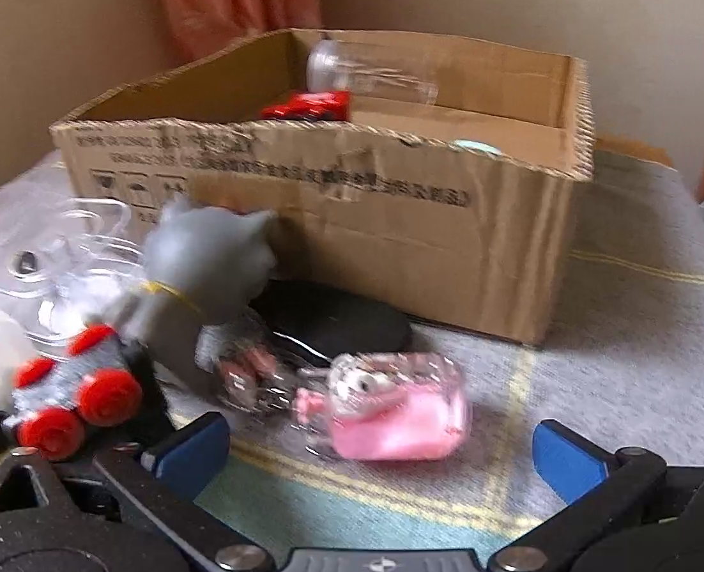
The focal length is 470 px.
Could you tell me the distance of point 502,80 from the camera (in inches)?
13.16

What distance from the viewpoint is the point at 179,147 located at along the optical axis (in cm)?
18.1

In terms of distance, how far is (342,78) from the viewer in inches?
13.99

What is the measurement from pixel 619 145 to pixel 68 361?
0.407 m

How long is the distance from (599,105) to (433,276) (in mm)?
784

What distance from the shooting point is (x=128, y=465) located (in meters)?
0.082

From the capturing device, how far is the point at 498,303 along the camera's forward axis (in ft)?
0.549

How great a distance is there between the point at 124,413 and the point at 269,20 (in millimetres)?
696

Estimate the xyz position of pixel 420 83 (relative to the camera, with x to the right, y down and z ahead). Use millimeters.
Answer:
(54, -165, 360)

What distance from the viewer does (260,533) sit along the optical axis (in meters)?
0.128

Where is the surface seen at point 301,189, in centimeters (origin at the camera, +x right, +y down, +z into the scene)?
(-1.8, -3.5, 17.0)

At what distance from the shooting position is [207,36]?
2.138ft

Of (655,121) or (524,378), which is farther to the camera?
(655,121)

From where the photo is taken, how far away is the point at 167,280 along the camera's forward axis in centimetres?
16.1

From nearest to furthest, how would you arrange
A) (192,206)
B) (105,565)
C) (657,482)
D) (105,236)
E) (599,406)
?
(105,565) < (657,482) < (599,406) < (192,206) < (105,236)

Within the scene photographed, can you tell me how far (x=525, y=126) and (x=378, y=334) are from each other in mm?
250

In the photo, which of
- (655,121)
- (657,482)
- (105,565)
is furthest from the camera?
(655,121)

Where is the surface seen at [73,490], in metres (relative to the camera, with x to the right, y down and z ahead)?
(-0.057, 0.040, 0.077)

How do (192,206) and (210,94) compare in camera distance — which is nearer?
(192,206)

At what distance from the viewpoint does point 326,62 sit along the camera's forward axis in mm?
343

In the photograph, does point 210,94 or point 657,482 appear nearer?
point 657,482

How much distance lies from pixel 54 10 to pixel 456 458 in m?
0.724

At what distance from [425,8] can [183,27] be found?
44.1 cm
